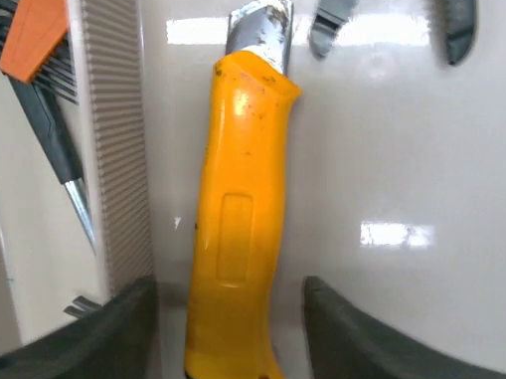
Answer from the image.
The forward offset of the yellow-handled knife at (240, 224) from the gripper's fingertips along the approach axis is 0.7 cm.
